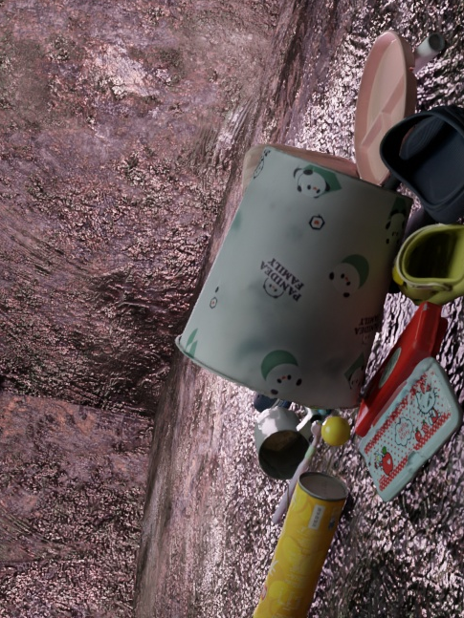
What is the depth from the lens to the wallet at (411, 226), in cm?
110.2
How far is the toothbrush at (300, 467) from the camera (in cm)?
132.5
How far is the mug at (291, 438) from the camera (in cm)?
137.5
